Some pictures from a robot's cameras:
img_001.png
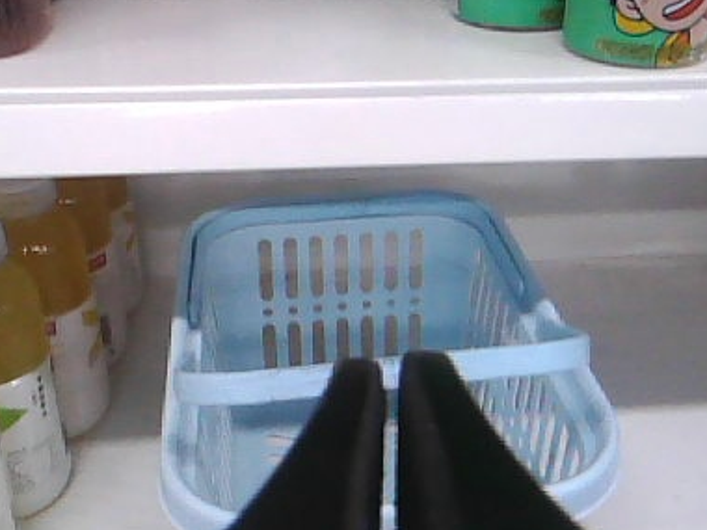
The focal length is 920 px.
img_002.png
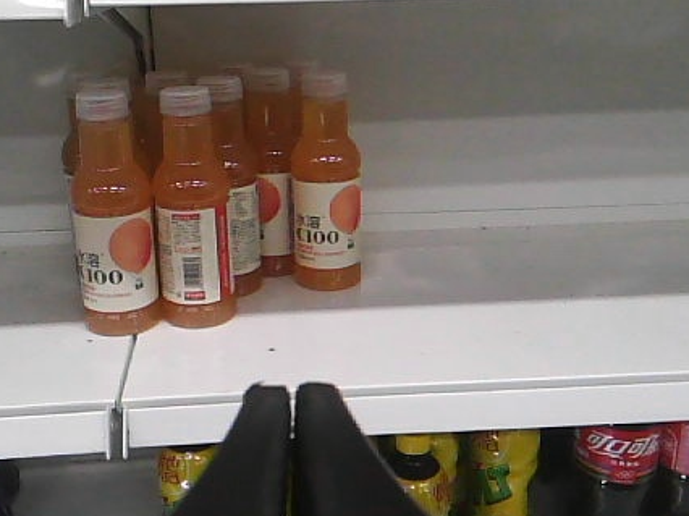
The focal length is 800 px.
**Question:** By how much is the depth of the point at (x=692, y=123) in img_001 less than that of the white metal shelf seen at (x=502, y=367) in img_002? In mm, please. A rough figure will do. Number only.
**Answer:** 246

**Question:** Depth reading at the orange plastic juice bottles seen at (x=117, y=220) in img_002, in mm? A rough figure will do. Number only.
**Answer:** 618

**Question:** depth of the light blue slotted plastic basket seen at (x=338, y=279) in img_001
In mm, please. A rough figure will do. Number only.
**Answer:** 618

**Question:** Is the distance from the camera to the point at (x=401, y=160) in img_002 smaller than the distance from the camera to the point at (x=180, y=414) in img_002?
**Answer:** No

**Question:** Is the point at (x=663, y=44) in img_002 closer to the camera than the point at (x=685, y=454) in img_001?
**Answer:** No

